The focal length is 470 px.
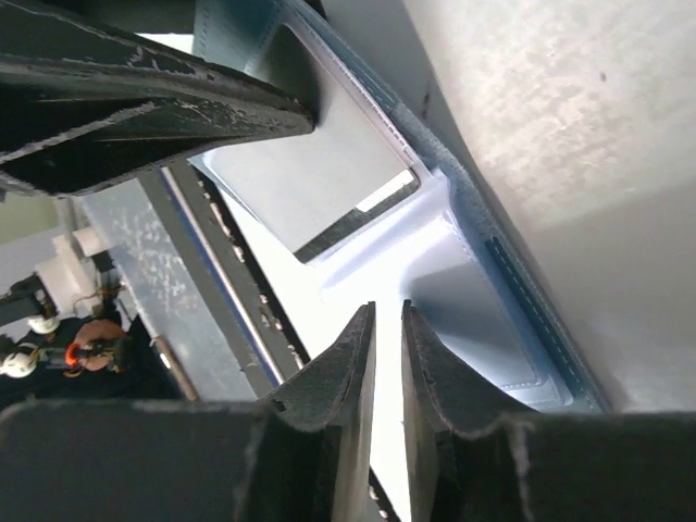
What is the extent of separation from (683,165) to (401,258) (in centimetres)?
8.1

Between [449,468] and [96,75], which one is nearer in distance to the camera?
[449,468]

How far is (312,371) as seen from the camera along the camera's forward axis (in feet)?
0.31

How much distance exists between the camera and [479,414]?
0.224 ft

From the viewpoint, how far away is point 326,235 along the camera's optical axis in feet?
0.56

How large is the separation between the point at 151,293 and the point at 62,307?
47.9 cm

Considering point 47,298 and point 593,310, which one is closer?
point 593,310

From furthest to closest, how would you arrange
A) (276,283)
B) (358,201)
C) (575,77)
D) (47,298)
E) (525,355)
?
(47,298) > (276,283) > (358,201) > (525,355) > (575,77)

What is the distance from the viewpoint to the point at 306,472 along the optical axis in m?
0.05

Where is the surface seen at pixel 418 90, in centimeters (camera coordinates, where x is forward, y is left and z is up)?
(12.2, -1.9, 4.5)

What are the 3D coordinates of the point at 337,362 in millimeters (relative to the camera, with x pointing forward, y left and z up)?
(97, 2, -21)

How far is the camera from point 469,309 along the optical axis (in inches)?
5.11

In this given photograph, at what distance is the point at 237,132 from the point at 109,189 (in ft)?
1.40

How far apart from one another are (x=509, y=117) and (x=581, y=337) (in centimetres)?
5.7

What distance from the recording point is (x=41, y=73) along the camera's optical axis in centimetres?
10.2

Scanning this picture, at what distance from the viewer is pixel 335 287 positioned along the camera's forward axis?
18.7 cm

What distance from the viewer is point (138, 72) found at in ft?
0.35

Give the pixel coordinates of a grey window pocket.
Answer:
[342,163]
